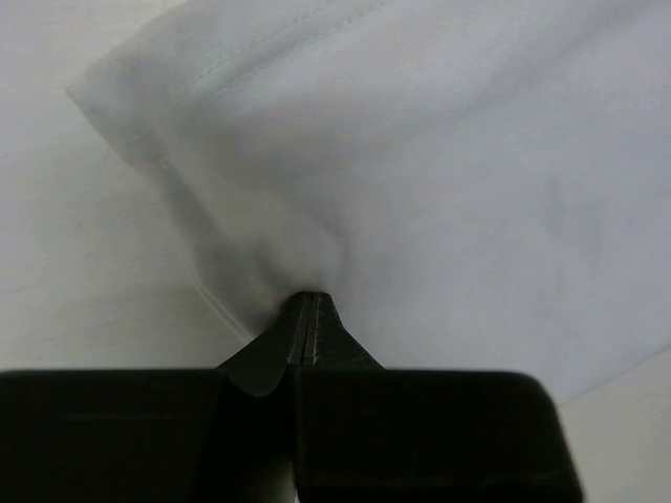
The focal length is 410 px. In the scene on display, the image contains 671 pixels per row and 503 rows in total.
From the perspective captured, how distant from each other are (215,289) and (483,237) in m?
0.100

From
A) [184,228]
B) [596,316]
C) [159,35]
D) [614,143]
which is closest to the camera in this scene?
[159,35]

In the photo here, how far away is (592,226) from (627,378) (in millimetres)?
98

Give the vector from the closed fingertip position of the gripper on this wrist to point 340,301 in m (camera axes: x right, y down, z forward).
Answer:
(0.010, 0.000, 0.001)

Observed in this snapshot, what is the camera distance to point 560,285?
0.171 m

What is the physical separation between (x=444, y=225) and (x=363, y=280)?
3.6 centimetres

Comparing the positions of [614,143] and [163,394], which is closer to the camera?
[163,394]

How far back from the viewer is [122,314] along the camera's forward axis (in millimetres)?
138

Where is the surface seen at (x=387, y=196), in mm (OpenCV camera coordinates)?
(20, -20, 140)

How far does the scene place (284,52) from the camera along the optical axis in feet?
0.380

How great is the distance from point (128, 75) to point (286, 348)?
0.279 feet

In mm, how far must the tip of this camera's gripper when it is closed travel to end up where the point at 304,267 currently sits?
16

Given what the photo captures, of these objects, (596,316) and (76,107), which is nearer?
(76,107)

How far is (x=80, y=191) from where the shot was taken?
0.392ft

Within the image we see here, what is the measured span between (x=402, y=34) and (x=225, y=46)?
0.051 metres

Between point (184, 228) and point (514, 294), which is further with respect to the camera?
point (514, 294)

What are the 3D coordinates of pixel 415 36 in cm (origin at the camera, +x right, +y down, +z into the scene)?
(2.6, -6.5, 12.1)

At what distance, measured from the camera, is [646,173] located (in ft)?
0.512

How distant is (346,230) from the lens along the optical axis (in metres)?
0.141

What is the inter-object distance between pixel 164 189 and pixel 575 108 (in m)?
0.141

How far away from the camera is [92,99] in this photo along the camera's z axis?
111mm

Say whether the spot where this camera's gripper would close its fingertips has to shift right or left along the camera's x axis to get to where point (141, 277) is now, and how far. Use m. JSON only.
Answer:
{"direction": "left", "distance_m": 0.056}

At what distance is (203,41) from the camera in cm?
11.1

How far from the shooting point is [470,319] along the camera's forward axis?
0.550 ft

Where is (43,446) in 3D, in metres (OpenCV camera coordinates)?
(-0.021, 0.014, 0.030)

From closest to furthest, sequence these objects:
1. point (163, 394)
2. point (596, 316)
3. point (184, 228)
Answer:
point (163, 394), point (184, 228), point (596, 316)

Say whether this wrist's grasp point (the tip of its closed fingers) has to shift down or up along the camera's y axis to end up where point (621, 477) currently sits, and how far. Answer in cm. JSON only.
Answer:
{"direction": "down", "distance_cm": 11.6}
